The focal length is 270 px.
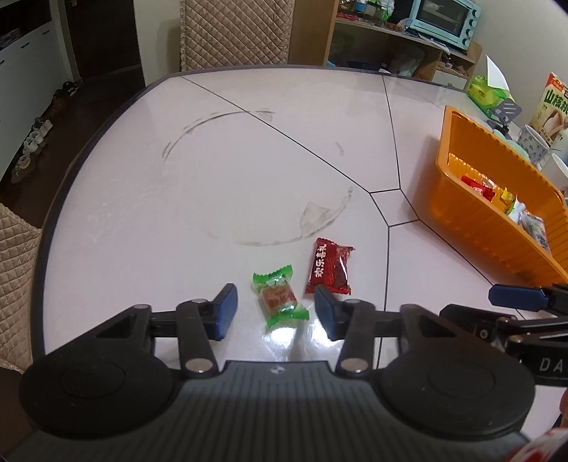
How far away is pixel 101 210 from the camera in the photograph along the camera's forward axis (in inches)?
8.94

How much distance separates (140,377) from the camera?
0.164 feet

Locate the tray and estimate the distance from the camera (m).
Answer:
(472, 220), 0.223 m

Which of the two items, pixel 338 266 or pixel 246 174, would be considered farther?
pixel 246 174

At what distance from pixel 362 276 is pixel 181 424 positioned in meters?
0.196

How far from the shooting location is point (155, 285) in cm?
19.2

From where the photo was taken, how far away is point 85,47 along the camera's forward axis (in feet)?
5.476

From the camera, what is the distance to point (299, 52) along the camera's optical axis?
3.365ft

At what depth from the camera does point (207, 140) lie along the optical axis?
298 millimetres

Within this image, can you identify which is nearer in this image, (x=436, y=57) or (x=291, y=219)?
(x=291, y=219)

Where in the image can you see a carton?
(552, 106)

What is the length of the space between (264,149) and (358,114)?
0.583 ft

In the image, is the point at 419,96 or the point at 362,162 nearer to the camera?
the point at 362,162

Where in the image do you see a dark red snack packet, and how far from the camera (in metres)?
[329,267], 0.200 metres

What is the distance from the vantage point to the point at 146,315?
84mm

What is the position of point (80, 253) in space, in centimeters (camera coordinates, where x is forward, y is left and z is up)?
(19.8, 18.5, -2.7)

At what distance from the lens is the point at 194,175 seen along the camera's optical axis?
10.34 inches

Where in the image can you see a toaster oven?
(443,21)

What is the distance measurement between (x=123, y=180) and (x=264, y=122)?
189 mm

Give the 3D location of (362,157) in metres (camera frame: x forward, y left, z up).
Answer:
(0.305, -0.104, 0.082)

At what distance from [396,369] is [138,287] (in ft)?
0.641

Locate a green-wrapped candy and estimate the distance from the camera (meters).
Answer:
(280, 297), 0.180 meters

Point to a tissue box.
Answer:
(488, 92)
